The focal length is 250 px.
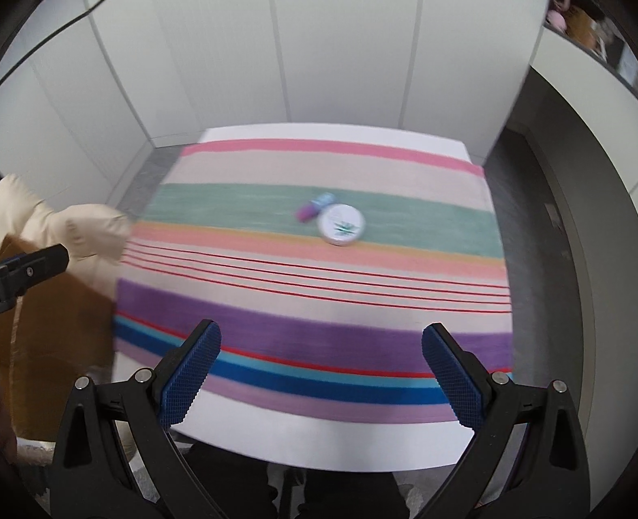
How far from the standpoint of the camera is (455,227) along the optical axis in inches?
12.91

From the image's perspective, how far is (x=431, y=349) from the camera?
98mm

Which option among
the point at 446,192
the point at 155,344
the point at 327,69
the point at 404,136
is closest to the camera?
the point at 155,344

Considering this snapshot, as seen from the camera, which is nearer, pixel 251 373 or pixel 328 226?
pixel 251 373

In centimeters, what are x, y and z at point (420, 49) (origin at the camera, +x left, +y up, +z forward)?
(-33.7, 69.6, 55.6)

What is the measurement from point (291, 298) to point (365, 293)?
8.9 centimetres

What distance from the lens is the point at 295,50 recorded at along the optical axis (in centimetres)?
65.4

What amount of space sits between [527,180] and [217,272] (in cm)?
146.7

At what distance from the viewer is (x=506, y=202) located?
88.4 centimetres

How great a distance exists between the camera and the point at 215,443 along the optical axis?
22.5 cm

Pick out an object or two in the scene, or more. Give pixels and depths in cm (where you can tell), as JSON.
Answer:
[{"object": "round white tin", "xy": [342, 223], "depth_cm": 32.2}, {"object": "striped cloth", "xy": [277, 261], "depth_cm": 32.0}, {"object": "cream cushioned chair", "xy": [67, 232]}, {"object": "brown cardboard box", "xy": [54, 321]}, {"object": "white table", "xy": [318, 443], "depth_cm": 22.5}]

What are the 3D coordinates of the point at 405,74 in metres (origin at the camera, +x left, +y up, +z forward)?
(-0.308, 0.652, 0.668)

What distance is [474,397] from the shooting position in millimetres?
61

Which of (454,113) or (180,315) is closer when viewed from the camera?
(180,315)

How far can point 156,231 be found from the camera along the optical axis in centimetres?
35.4

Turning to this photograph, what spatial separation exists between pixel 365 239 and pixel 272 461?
1.007 feet

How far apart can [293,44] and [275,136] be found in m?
0.554

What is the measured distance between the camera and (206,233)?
34.5 centimetres
